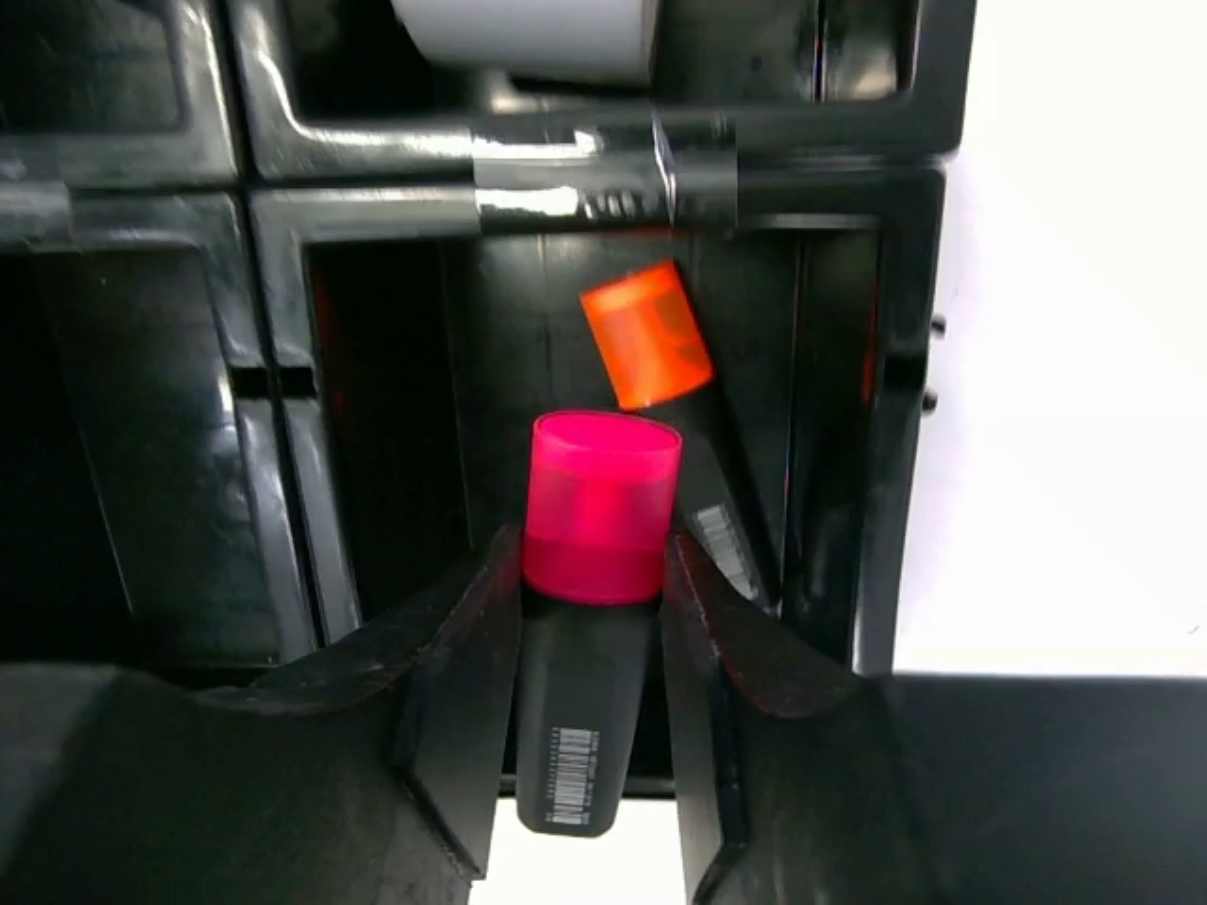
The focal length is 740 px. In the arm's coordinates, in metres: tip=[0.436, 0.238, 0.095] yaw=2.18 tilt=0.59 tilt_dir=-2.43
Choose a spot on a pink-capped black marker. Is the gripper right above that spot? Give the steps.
Pink-capped black marker: pixel (600, 510)
Going straight down, the gripper lands at: (591, 542)
Error right in the image ≈ 0.003 m
Error up in the image ≈ 0.011 m
Image right, in the arm's axes = (cos(yaw), sin(yaw)) = (cos(2.18), sin(2.18)) = (-0.572, 0.820)
Image up, in the arm's axes = (-sin(yaw), cos(yaw)) = (-0.820, -0.572)
Move = error right · image right + error up · image up = 0.003 · (-0.572, 0.820) + 0.011 · (-0.820, -0.572) = (-0.011, -0.004) m
Target = tip + move = (0.436, 0.238) + (-0.011, -0.004) = (0.425, 0.234) m
Distance to move = √((-0.011)² + (-0.004)²) = 0.012 m
Lined up (within 0.02 m)? 0.012 < 0.02, so yes
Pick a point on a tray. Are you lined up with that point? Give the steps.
Tray: pixel (285, 170)
Going straight down, the gripper lands at: (591, 542)
Error right in the image ≈ -0.051 m
Error up in the image ≈ 0.070 m
Image right, in the arm's axes = (cos(yaw), sin(yaw)) = (cos(2.18), sin(2.18)) = (-0.572, 0.820)
Image up, in the arm's axes = (-sin(yaw), cos(yaw)) = (-0.820, -0.572)
Move = error right · image right + error up · image up = -0.051 · (-0.572, 0.820) + 0.070 · (-0.820, -0.572) = (-0.028, -0.082) m
Target = tip + move = (0.436, 0.238) + (-0.028, -0.082) = (0.408, 0.156) m
Distance to move = √((-0.028)² + (-0.082)²) = 0.087 m
Lined up (within 0.02 m)? 0.087 ≥ 0.02, so no
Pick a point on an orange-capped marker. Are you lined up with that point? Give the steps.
Orange-capped marker: pixel (651, 336)
Going straight down, the gripper lands at: (591, 542)
Error right in the image ≈ 0.010 m
Error up in the image ≈ 0.033 m
Image right, in the arm's axes = (cos(yaw), sin(yaw)) = (cos(2.18), sin(2.18)) = (-0.572, 0.820)
Image up, in the arm's axes = (-sin(yaw), cos(yaw)) = (-0.820, -0.572)
Move = error right · image right + error up · image up = 0.010 · (-0.572, 0.820) + 0.033 · (-0.820, -0.572) = (-0.033, -0.011) m
Target = tip + move = (0.436, 0.238) + (-0.033, -0.011) = (0.403, 0.227) m
Distance to move = √((-0.033)² + (-0.011)²) = 0.035 m
Lined up (within 0.02 m)? 0.035 ≥ 0.02, so no
